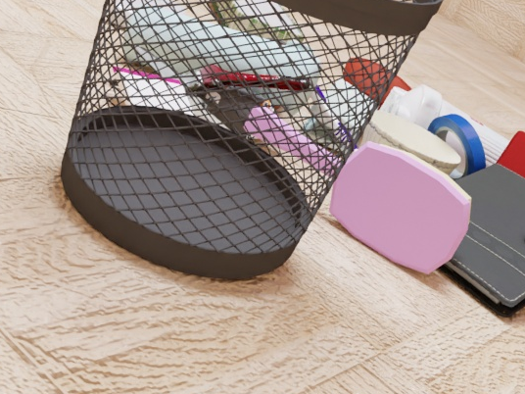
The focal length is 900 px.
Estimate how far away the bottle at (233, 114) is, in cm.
92.1
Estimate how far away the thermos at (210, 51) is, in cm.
96.4
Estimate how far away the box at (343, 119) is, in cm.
110.8
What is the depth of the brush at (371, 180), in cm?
83.0
